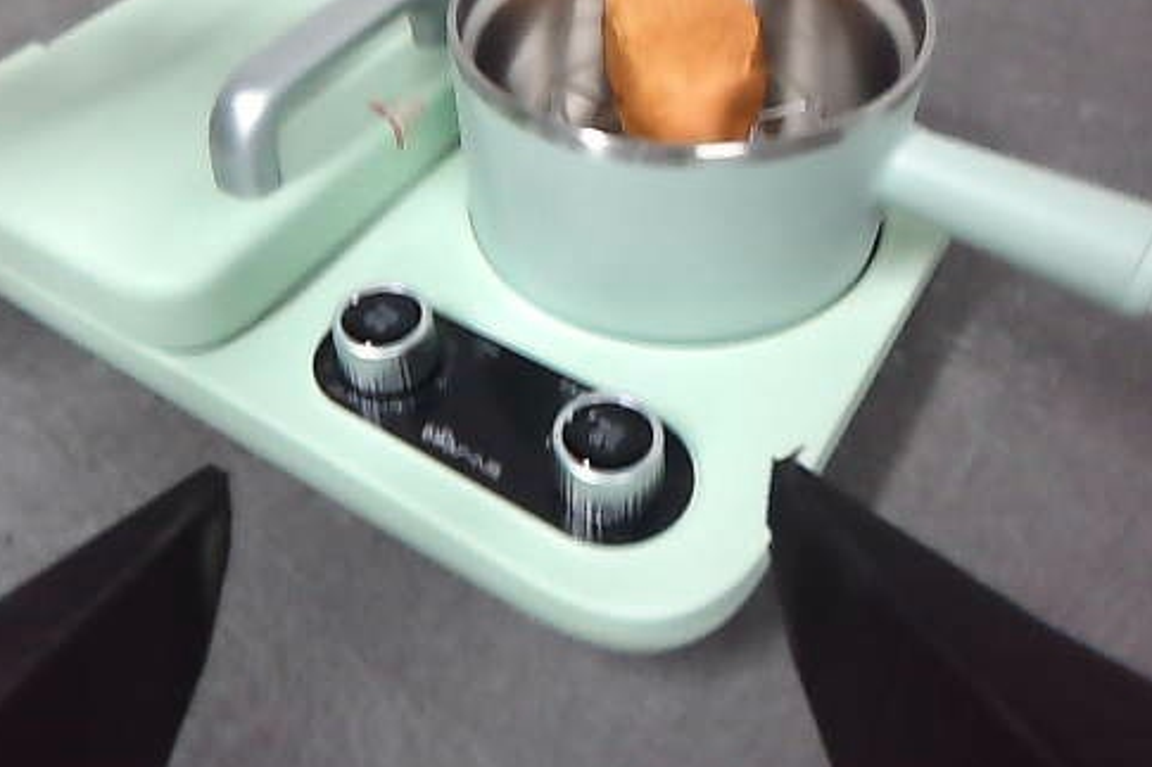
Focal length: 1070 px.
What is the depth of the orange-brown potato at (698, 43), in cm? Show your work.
Physical span ≈ 5.3 cm
Endpoints: (604, 57), (761, 35)
Span in the image = √((761 − 604)² + (57 − 35)²) = 159 px
Distance = focal length × physical span ÷ span in the image = 1070 × 5.3 ÷ 159 = 35.7 cm
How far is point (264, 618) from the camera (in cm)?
35.6
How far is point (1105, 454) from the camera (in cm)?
38.4
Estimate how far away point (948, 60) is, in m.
0.561
